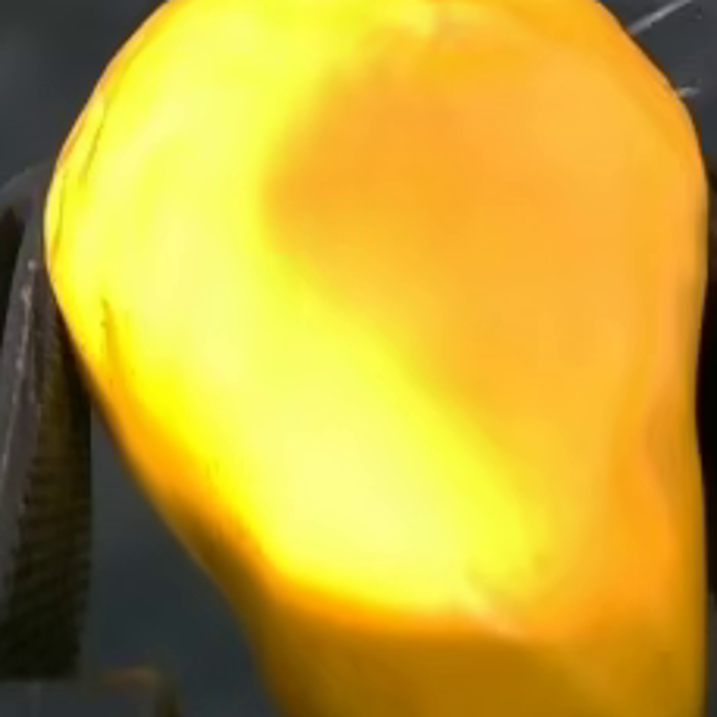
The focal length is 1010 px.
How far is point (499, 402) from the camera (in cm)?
7.7
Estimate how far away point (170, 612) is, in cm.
21.9
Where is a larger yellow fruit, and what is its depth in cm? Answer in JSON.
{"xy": [374, 233], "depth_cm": 8.1}
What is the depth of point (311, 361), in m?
0.079
